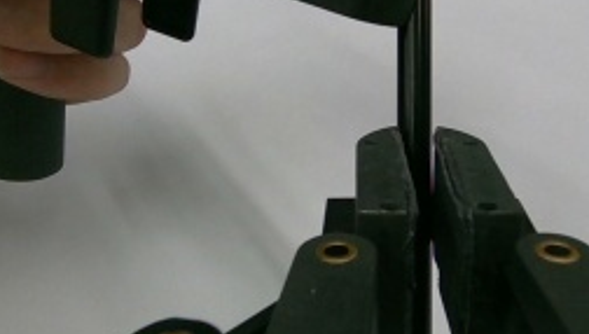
Estimate the distance that separates the surface at (x=230, y=293) and the surface at (x=372, y=213). Use a full sentence.
The estimated distance from the surface at (x=372, y=213) to the surface at (x=230, y=293) is 12.0 cm.
Let me know how far beyond the surface at (x=230, y=293) the surface at (x=127, y=218) sits along the viewing direction. Use a full sentence.
The camera's distance to the surface at (x=127, y=218) is greater than its distance to the surface at (x=230, y=293) by 3.2 cm.
Which is closer: the surface at (x=382, y=38), the surface at (x=85, y=234)? Use a full sentence.
Of the surface at (x=382, y=38) and the surface at (x=85, y=234), the shallower in depth is the surface at (x=85, y=234).
which is deeper the surface at (x=244, y=239) or the surface at (x=393, y=258)
Use a full sentence.
Checking the surface at (x=244, y=239) against the surface at (x=393, y=258), the farther from the camera turns out to be the surface at (x=244, y=239).
